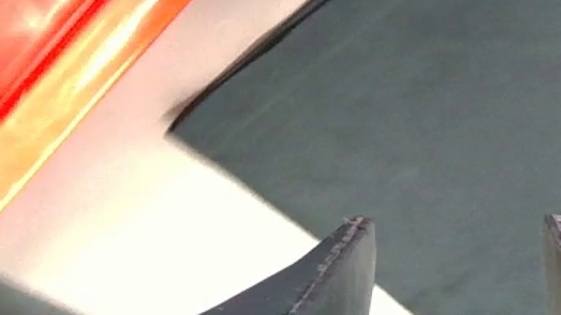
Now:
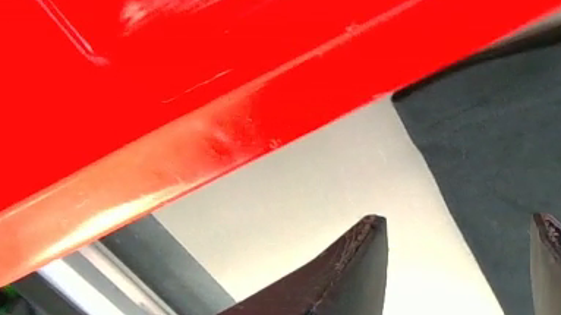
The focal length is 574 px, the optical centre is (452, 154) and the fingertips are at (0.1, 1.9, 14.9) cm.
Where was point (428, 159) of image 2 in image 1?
[222, 166]
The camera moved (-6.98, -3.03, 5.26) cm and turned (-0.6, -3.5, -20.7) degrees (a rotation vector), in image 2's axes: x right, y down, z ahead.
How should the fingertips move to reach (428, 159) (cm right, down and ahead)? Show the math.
Match in image 1: (222, 166)
Lens distortion: small
With the camera's turn undone = (222, 166) rotated by (0.6, 3.5, 20.7) degrees = (272, 86)
Shift in x = 272 - 428 = -156 px
Pixels from centre = 272 - 452 = -180 px
Depth = (focal length × move right - pixels from centre × move ahead) / shift = (574 × (-6.98) - (-180) × 5.26) / (-156) = (-4006.52 - (-946.8)) / (-156) = -3059.72 / (-156) = 19.6 cm
Right of the camera = (x - centre x) × depth / focal length = (428 - 452) × 19.6 / 574 = -0.8 cm
Down from the camera = (y - centre y) × depth / focal length = (159 - 154) × 19.6 / 574 = 0.2 cm
Offset = (right, down, depth) - fingertips = (-0.8, 0.2, 19.6) - (0.1, 1.9, 14.9) = (-0.9, -1.7, 4.7) cm
Between the fingers? no
